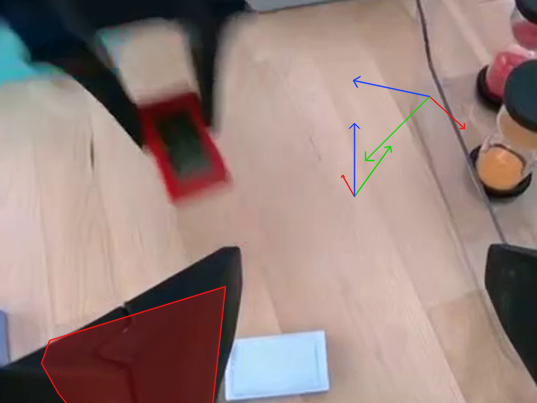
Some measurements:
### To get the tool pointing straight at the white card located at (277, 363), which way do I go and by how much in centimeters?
4.0 to the left; 14.2 down

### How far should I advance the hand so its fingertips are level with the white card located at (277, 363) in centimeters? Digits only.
13.2

